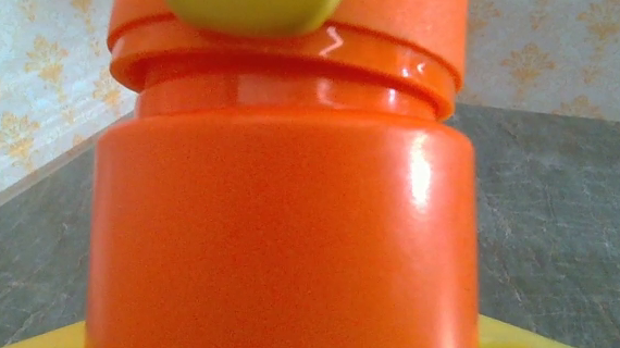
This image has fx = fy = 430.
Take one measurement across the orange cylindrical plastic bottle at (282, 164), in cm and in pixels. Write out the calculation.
Actual size ~ 5.2 cm
Edge pixels: (97, 164), (473, 164)
Apparent size = 473 - 97 = 376 px
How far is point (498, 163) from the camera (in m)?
0.418
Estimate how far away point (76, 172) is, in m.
0.459
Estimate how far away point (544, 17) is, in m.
0.509
